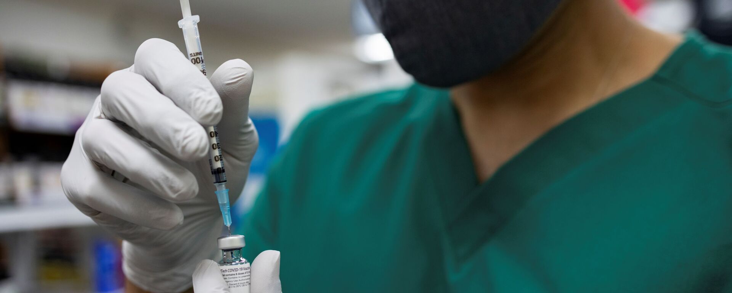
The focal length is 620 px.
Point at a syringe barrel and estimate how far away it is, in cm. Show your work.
Location: (201, 65)
Edge pixels: (188, 17), (220, 182)
Size in pixels = √((220 - 188)² + (182 - 17)²) = 168 px
True size ≈ 8.0 cm
Distance from the camera = focal length × true size / size in pixels = 620 × 8.0 / 168 = 29.5 cm
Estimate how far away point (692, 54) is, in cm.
35.4
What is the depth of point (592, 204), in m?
0.342
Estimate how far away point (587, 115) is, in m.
0.365
